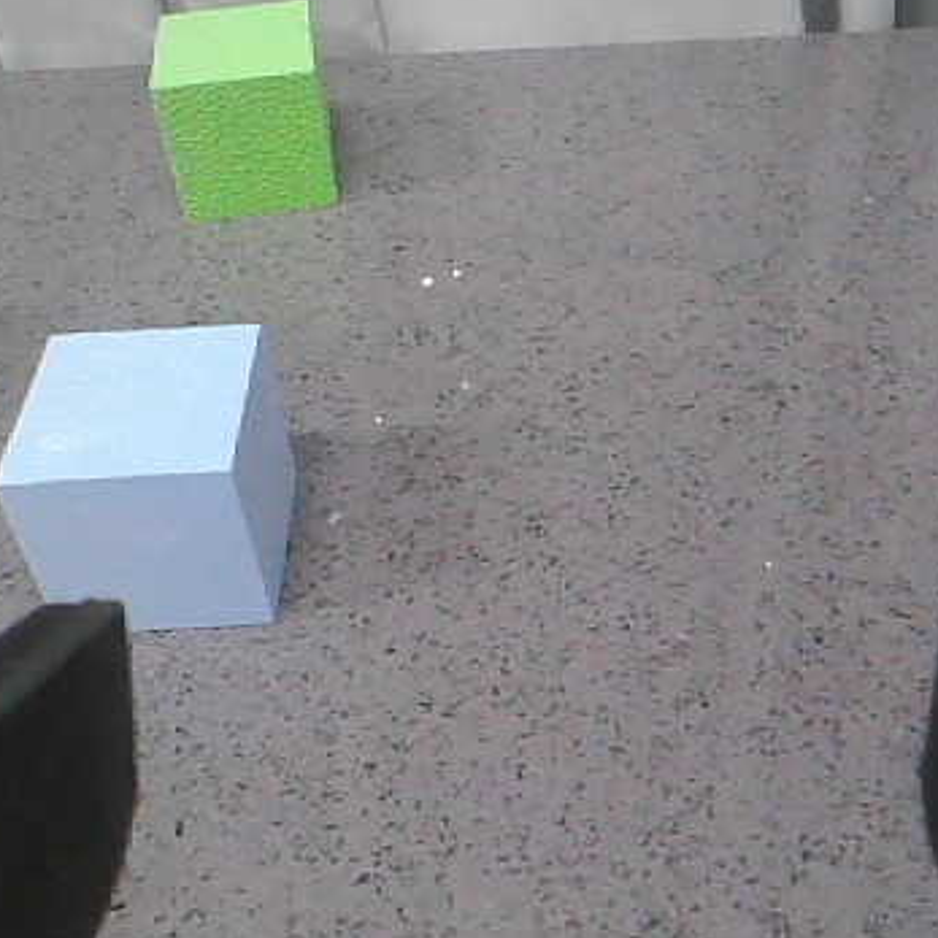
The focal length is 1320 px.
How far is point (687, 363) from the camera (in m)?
0.45
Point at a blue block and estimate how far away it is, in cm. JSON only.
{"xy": [147, 471], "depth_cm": 33.4}
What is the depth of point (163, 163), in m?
0.57
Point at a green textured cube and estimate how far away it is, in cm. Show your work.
Position in the image: (236, 87)
Edges: (228, 10), (252, 211)
Size in the image = √((252 − 228)² + (211 − 10)²) = 202 px
Actual size ≈ 8.1 cm
Depth = focal length × actual size / size in the image = 1320 × 8.1 / 202 = 52.9 cm
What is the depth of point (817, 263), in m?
0.49
